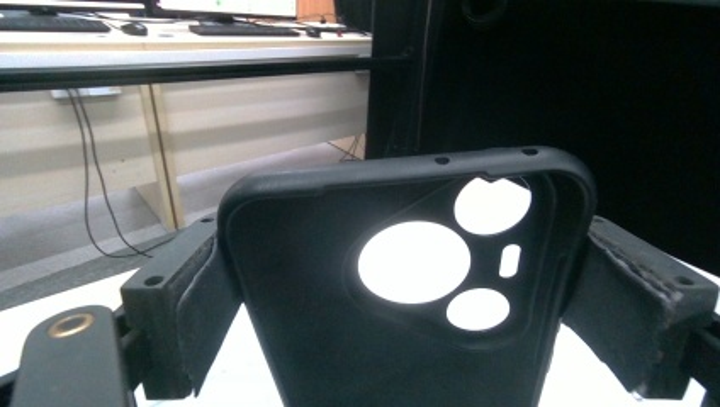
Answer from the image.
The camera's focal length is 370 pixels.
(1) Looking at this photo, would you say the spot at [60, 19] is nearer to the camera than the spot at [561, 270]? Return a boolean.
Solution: False
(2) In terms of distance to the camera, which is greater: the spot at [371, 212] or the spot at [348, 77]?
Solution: Farther: the spot at [348, 77]
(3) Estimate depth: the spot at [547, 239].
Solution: Roughly 0.3 feet.
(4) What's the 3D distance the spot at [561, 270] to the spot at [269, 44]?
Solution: Around 5.2 feet, point to point.
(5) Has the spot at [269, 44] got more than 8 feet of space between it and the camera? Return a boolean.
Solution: False
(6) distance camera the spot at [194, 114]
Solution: That's 4.6 feet.
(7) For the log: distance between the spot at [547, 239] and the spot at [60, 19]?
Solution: I get 5.5 feet.
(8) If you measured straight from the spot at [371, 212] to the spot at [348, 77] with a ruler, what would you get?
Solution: The distance is about 6.1 feet.
